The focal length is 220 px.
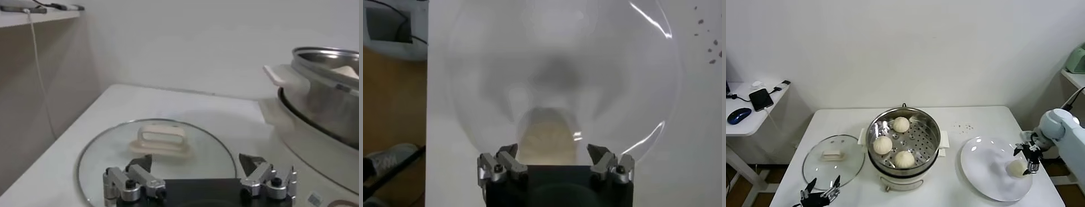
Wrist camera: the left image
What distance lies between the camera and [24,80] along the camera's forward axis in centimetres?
74.9

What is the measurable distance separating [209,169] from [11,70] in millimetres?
734

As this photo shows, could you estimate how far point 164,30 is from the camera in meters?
0.649

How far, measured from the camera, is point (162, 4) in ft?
2.036

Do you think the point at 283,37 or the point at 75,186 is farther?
the point at 283,37

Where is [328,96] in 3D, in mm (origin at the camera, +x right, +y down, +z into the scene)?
(176, -8, 256)

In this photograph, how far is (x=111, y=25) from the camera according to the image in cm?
65.4

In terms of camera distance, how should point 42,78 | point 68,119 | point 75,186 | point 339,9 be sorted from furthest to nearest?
1. point 68,119
2. point 42,78
3. point 339,9
4. point 75,186

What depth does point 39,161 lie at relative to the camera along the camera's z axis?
38.6 cm

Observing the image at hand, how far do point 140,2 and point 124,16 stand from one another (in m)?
0.060

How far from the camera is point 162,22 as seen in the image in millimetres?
639

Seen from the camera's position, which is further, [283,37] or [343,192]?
[283,37]

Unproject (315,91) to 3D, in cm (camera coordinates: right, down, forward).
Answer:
(17.0, -1.5, 27.2)

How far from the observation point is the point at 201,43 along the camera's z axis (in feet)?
2.146

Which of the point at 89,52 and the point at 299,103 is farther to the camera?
the point at 89,52

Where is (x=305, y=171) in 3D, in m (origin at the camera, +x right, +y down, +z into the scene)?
(0.173, 0.092, 0.294)

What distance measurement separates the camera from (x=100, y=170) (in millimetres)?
376

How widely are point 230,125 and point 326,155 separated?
0.957ft

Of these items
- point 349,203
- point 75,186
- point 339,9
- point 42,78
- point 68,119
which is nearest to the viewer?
point 349,203

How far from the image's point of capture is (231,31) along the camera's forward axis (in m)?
0.633

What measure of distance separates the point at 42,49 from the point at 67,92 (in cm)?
14.9

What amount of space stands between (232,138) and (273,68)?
0.213 metres

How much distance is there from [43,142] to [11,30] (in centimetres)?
41.0
